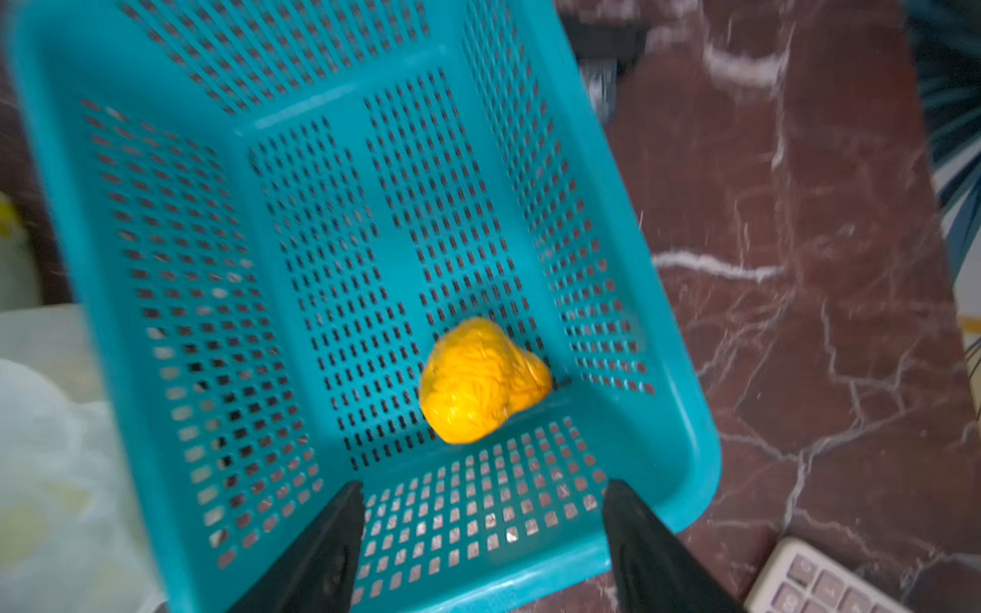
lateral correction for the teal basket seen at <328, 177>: left
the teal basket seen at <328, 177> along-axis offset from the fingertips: 0.222 metres
